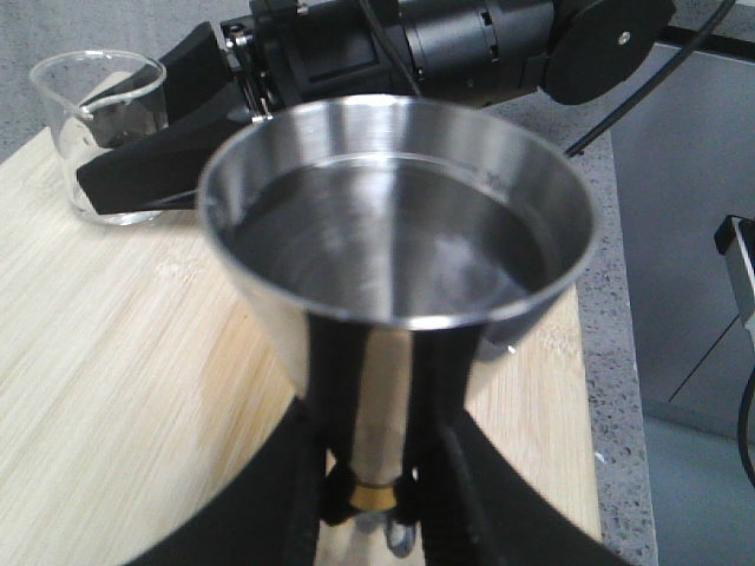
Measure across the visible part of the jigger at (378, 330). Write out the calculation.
Real size ≈ 7.5 cm
Edges: (377, 96), (379, 515)
Size in the image = sqrt((379 - 377)^2 + (515 - 96)^2) = 419 px
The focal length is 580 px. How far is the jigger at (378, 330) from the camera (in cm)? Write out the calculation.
Depth = focal length * real size / size in the image = 580 * 7.5 / 419 = 10.4 cm
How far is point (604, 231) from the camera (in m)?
0.326
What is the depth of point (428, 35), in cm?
24.5
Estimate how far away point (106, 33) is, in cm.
43.7
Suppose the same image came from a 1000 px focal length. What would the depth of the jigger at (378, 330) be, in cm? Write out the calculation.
Depth = focal length * real size / size in the image = 1000 * 7.5 / 419 = 17.9 cm
